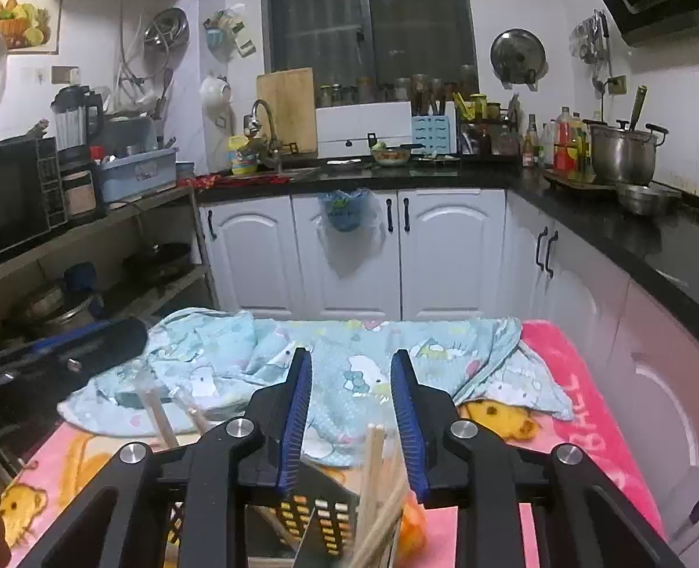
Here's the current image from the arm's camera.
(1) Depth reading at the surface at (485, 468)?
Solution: 6.6 cm
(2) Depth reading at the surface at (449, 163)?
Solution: 150.7 cm
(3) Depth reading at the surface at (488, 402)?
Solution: 42.9 cm
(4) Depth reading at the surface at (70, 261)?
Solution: 108.8 cm
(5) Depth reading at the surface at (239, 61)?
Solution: 162.7 cm
